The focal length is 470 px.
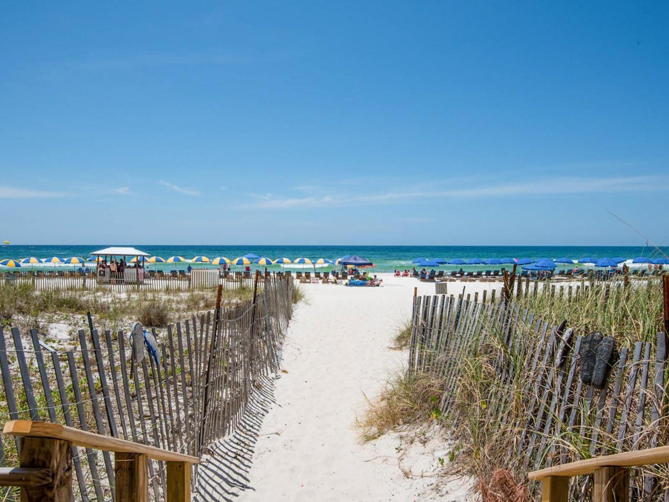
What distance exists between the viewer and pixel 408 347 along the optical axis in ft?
29.3

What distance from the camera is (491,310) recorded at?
456 centimetres

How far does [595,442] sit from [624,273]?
14.0 feet

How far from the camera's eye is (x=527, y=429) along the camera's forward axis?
331 cm

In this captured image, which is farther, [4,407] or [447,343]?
[447,343]

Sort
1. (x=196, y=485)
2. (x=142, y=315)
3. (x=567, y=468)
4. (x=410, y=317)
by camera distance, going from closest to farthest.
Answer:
(x=567, y=468), (x=196, y=485), (x=142, y=315), (x=410, y=317)

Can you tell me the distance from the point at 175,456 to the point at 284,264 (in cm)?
3387

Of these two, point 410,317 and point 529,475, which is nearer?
point 529,475

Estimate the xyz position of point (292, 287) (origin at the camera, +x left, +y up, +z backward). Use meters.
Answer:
(1.39, -1.22, -15.41)

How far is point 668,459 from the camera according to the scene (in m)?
1.28

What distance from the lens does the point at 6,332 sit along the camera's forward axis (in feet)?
25.2

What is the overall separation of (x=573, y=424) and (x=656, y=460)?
1826 mm

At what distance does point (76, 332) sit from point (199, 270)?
45.2ft

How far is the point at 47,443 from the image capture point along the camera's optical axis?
3.85ft

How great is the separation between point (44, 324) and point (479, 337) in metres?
7.56

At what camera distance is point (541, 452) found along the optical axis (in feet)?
10.3

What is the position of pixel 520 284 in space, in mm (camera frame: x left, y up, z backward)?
(-2437, -446, -6157)

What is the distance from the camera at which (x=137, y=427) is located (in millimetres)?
4791

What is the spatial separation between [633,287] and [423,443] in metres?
2.72

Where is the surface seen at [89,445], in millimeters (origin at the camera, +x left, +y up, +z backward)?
(691, -547, -1312)

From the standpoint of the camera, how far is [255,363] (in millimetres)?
6943

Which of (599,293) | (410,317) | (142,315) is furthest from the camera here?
(410,317)

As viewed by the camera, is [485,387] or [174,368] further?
[485,387]
